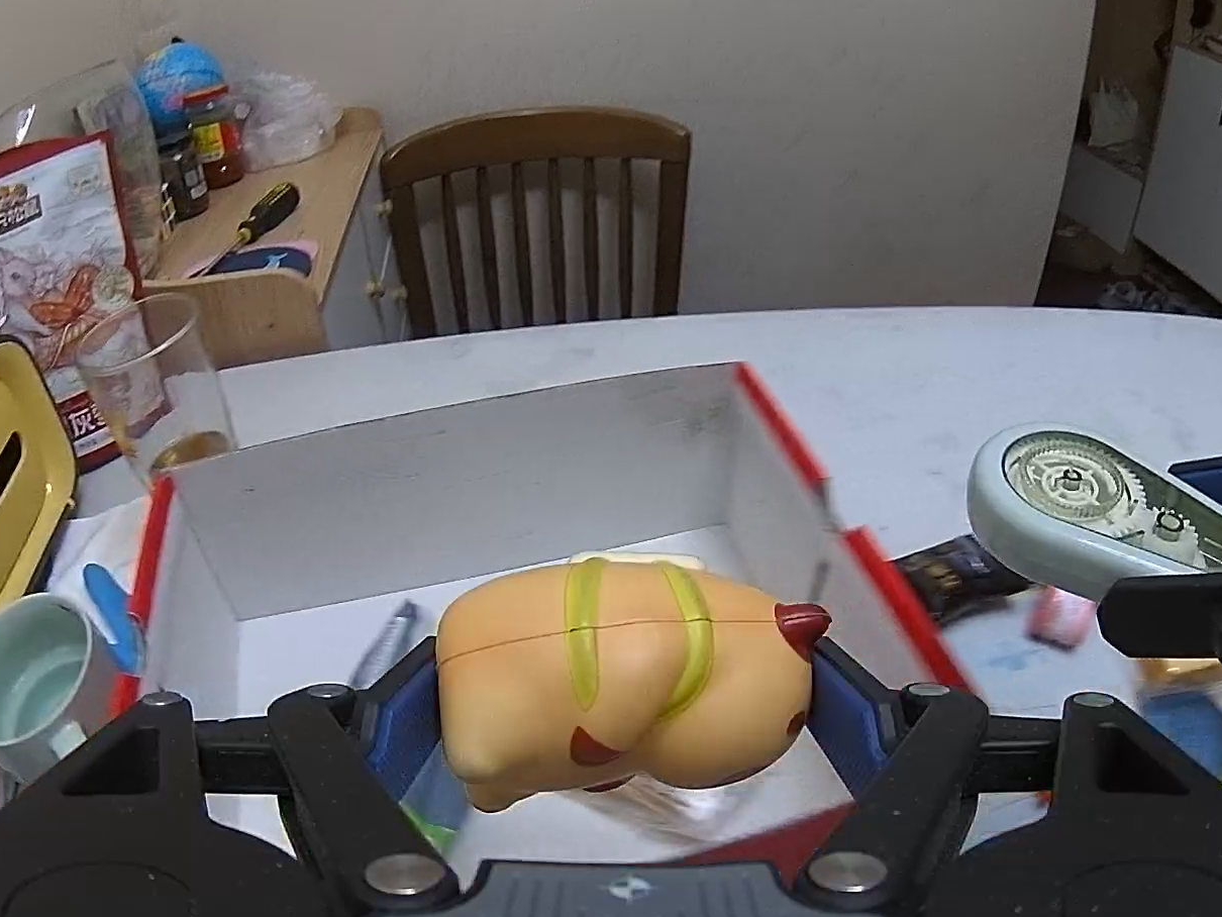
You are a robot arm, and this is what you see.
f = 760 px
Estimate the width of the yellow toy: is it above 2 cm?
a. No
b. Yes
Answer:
b
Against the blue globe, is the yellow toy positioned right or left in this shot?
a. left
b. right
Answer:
b
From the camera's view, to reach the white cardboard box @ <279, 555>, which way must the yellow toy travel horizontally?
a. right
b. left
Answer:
b
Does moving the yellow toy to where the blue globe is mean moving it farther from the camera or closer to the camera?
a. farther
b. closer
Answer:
a
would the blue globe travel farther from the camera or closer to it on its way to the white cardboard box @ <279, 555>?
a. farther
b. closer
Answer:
b
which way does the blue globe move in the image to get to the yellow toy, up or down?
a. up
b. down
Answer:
b
